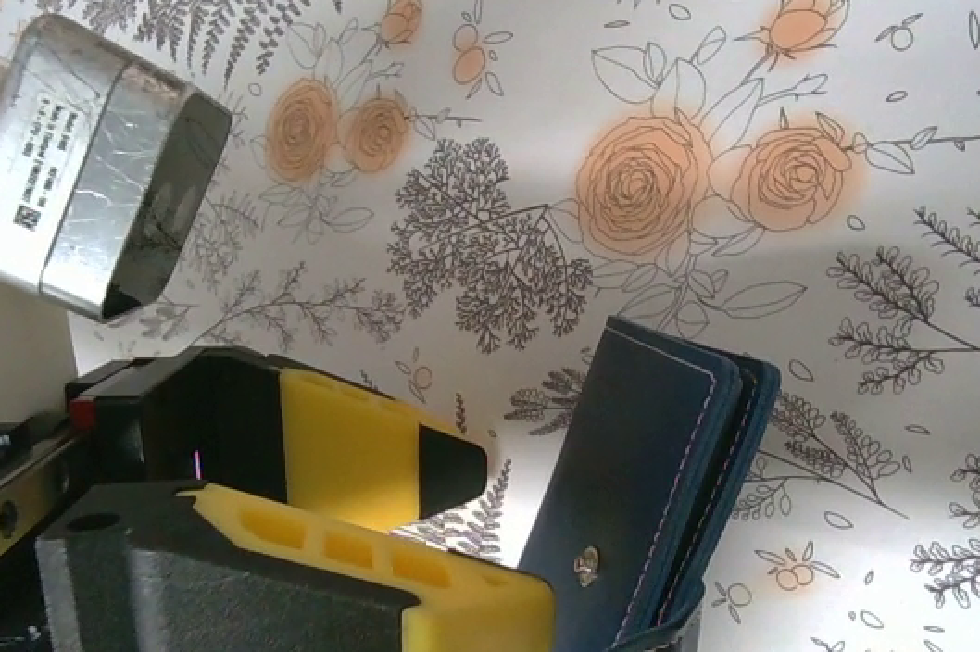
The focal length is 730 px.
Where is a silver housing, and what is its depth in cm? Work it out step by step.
Location: (125, 184)
Edges: (37, 292), (138, 55)
Size in the image = sqrt((138 - 37)**2 + (292 - 55)**2) = 258 px
Physical size ~ 4.2 cm
Depth = focal length * physical size / size in the image = 730 * 4.2 / 258 = 11.9 cm
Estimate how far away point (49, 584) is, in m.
0.09
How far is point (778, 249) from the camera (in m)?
0.18
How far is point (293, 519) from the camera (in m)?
0.11
